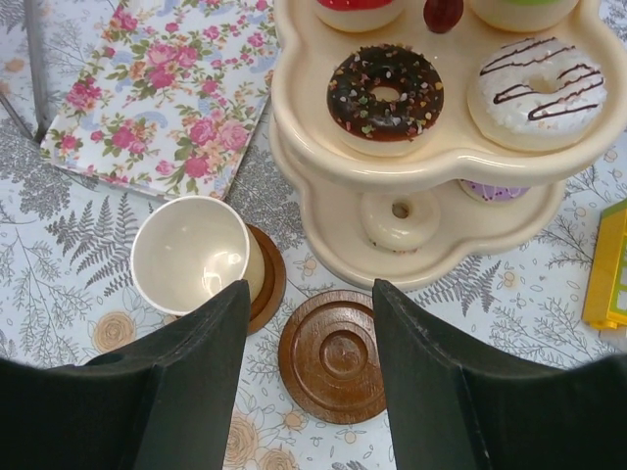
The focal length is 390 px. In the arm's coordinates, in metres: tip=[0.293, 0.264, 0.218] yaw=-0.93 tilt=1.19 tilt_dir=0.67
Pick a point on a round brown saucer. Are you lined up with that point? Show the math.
Round brown saucer: at (327, 347)
Going straight down, the gripper lands at: (331, 331)
Gap right in the picture ≈ -0.003 m
Gap up in the picture ≈ -0.013 m
Picture right, in the arm's axes = (cos(yaw), sin(yaw)) = (cos(-0.93), sin(-0.93)) = (0.598, -0.802)
Picture up, in the arm's axes = (-sin(yaw), cos(yaw)) = (0.802, 0.598)
Move = gap right · picture right + gap up · picture up = -0.003 · (0.598, -0.802) + (-0.013) · (0.802, 0.598) = (-0.012, -0.005) m
New position = tip + move = (0.293, 0.264) + (-0.012, -0.005) = (0.281, 0.259) m
Distance to move = √((-0.012)² + (-0.005)²) = 0.013 m
Lined up (within 0.02 m)? 0.013 < 0.02, so yes
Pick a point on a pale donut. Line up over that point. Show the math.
Pale donut: at (536, 95)
Going straight down, the gripper lands at: (331, 331)
Gap right in the picture ≈ 0.116 m
Gap up in the picture ≈ 0.106 m
Picture right, in the arm's axes = (cos(yaw), sin(yaw)) = (cos(-0.93), sin(-0.93)) = (0.598, -0.802)
Picture up, in the arm's axes = (-sin(yaw), cos(yaw)) = (0.802, 0.598)
Move = gap right · picture right + gap up · picture up = 0.116 · (0.598, -0.802) + 0.106 · (0.802, 0.598) = (0.154, -0.030) m
New position = tip + move = (0.293, 0.264) + (0.154, -0.030) = (0.447, 0.234) m
Distance to move = √(0.154² + (-0.030)²) = 0.157 m
Lined up before the move (within 0.02 m)? 0.157 ≥ 0.02, so no
